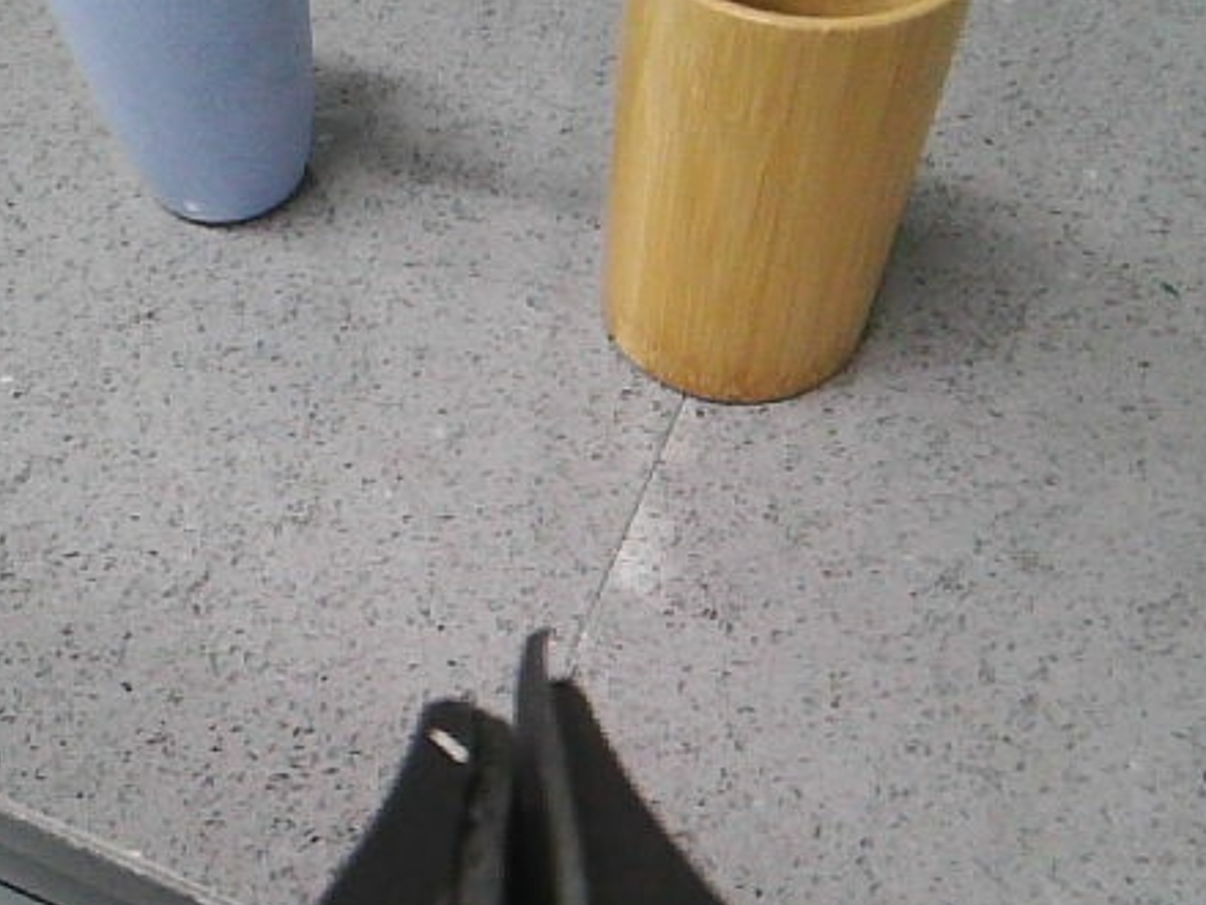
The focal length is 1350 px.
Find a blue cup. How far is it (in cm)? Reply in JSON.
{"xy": [182, 20], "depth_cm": 37.0}
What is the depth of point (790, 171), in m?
0.32
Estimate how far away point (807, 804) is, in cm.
32.4
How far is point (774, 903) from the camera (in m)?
0.31
